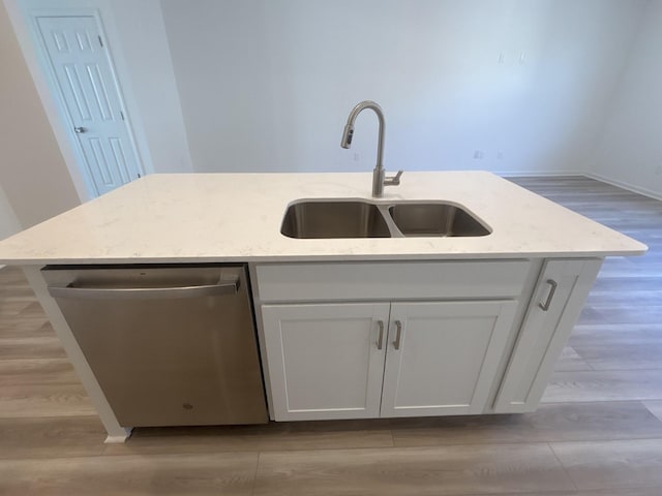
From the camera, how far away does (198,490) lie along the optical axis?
1.07m

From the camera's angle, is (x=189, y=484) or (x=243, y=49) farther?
(x=243, y=49)

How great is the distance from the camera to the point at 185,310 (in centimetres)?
90

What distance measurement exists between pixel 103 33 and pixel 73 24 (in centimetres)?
39

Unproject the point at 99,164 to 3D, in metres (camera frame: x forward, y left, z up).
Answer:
(3.82, 3.07, 1.11)

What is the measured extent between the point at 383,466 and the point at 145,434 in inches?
40.1

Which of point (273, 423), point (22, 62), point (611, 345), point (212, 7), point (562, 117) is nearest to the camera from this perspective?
point (273, 423)

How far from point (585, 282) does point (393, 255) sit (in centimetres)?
65

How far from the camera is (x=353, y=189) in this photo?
1.38 meters

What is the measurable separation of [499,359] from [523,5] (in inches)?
208

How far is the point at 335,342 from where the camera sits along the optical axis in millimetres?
1002

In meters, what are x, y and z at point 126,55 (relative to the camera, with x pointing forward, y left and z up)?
(3.18, 2.26, 2.13)

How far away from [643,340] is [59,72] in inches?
233

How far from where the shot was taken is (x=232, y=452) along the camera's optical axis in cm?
119

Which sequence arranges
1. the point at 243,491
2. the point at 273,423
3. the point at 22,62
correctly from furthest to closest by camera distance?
1. the point at 22,62
2. the point at 273,423
3. the point at 243,491

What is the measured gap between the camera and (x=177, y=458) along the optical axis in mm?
1167

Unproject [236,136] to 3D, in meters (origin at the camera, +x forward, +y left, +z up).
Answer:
(4.53, 1.49, 1.75)

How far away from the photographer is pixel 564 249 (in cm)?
84

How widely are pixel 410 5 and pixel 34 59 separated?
420cm

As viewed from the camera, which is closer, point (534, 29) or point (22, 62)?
point (22, 62)

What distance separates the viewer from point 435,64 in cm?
430

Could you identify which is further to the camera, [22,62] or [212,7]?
[212,7]

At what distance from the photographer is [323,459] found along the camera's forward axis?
1165 millimetres
